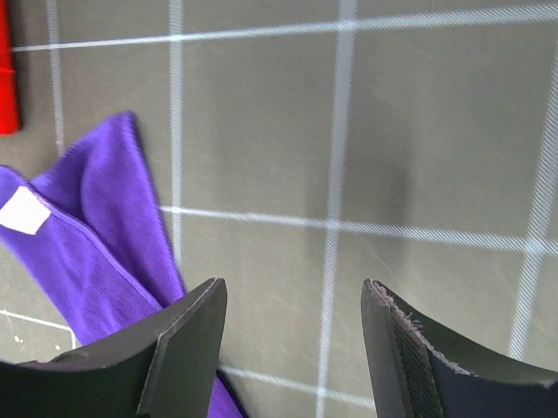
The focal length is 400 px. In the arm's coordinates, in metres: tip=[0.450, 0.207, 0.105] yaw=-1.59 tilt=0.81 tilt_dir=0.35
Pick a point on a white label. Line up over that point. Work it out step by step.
White label: pixel (23, 213)
Going straight down, the gripper lands at: (347, 253)
Gap right in the image ≈ -0.236 m
Gap up in the image ≈ 0.018 m
Image right, in the arm's axes = (cos(yaw), sin(yaw)) = (cos(-1.59), sin(-1.59)) = (-0.019, -1.000)
Image up, in the arm's axes = (-sin(yaw), cos(yaw)) = (1.000, -0.019)
Move = gap right · image right + gap up · image up = -0.236 · (-0.019, -1.000) + 0.018 · (1.000, -0.019) = (0.022, 0.236) m
Target = tip + move = (0.450, 0.207) + (0.022, 0.236) = (0.472, 0.443) m
Distance to move = √(0.022² + 0.236²) = 0.237 m
Lined up to begin with (within 0.02 m)? 0.237 ≥ 0.02, so no
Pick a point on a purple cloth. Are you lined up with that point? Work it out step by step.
Purple cloth: pixel (100, 258)
Going straight down, the gripper lands at: (347, 253)
Gap right in the image ≈ -0.174 m
Gap up in the image ≈ -0.012 m
Image right, in the arm's axes = (cos(yaw), sin(yaw)) = (cos(-1.59), sin(-1.59)) = (-0.019, -1.000)
Image up, in the arm's axes = (-sin(yaw), cos(yaw)) = (1.000, -0.019)
Move = gap right · image right + gap up · image up = -0.174 · (-0.019, -1.000) + (-0.012) · (1.000, -0.019) = (-0.009, 0.174) m
Target = tip + move = (0.450, 0.207) + (-0.009, 0.174) = (0.441, 0.381) m
Distance to move = √((-0.009)² + 0.174²) = 0.174 m
Lined up (within 0.02 m)? 0.174 ≥ 0.02, so no
